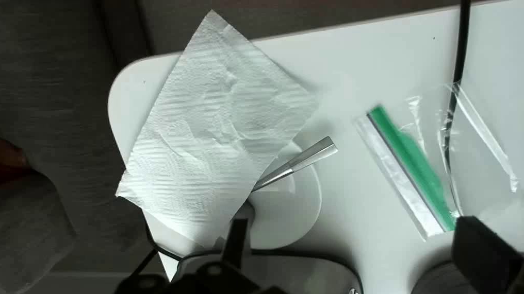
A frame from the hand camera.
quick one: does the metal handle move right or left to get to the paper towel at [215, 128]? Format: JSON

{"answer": "left"}

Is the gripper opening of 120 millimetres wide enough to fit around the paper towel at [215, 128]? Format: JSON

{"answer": false}

